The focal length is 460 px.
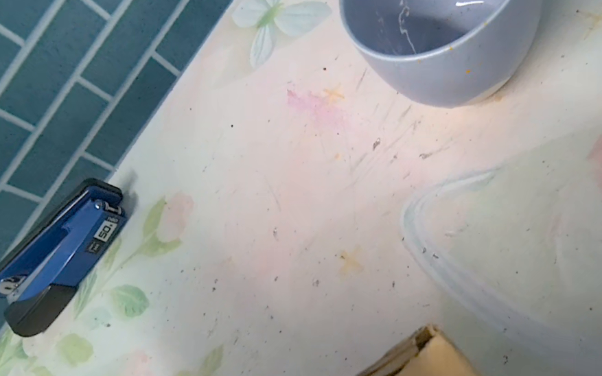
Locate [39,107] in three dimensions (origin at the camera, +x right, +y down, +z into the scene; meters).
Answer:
(-0.246, -0.065, 0.544)

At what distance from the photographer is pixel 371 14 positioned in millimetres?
311

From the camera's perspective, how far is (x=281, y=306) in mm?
343

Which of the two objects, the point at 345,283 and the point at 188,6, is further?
the point at 188,6

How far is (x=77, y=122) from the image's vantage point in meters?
0.565

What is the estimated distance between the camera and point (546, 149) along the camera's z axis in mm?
271

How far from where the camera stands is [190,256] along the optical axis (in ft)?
1.381

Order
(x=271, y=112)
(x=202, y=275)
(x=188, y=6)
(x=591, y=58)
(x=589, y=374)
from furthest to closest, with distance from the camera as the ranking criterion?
(x=188, y=6) → (x=271, y=112) → (x=202, y=275) → (x=591, y=58) → (x=589, y=374)

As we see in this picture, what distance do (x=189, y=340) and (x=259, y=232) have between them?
9.8 cm

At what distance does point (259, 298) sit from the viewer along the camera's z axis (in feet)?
1.172

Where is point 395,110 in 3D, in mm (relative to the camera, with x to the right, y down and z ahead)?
(72, -52, 351)

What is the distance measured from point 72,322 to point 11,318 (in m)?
0.058

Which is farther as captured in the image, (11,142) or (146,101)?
(146,101)

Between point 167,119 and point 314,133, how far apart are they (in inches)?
7.33

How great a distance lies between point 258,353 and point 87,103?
344mm

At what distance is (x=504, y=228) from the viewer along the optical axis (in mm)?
266

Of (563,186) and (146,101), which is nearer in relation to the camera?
(563,186)

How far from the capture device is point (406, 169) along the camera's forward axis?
0.325 metres

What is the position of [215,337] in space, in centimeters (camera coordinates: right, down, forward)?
(-6.4, 10.9, 36.8)

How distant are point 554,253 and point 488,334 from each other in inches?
2.31

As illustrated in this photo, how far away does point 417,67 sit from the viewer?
26.0 cm

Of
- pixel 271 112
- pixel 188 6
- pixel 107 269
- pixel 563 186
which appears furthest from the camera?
pixel 188 6

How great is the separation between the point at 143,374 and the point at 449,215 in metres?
0.278
